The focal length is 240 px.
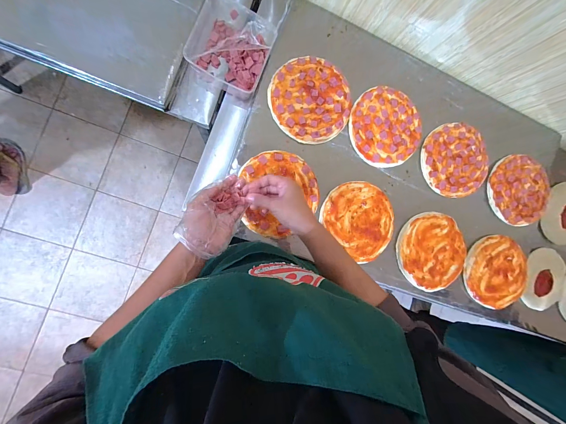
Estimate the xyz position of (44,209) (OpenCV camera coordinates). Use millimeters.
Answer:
(-1130, -11, 1155)

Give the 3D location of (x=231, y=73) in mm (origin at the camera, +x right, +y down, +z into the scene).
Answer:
(-123, -329, 580)

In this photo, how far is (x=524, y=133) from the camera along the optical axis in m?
0.736

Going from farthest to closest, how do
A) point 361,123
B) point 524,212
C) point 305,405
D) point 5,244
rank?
point 5,244 > point 524,212 > point 361,123 > point 305,405

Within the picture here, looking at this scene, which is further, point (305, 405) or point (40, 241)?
point (40, 241)

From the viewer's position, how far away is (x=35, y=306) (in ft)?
3.781

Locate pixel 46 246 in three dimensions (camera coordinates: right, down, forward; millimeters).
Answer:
(-1125, 164, 1161)

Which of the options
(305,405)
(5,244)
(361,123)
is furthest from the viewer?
(5,244)

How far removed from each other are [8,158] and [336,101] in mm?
1463

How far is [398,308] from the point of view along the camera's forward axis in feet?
1.235

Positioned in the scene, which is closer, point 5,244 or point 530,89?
point 530,89

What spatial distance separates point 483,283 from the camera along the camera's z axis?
67.5cm

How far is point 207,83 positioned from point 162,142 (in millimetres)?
801

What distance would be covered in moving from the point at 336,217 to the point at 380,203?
0.403 ft

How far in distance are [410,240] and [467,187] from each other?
0.736 ft

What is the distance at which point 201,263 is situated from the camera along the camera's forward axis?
1.309 ft

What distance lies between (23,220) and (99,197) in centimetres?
34.5

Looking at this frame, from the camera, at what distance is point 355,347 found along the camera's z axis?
0.193 meters

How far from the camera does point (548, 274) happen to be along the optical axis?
0.804 meters

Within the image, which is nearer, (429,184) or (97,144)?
(429,184)

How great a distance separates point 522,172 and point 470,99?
0.259 m

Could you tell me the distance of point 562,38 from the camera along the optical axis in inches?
19.51

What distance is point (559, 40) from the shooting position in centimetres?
49.9
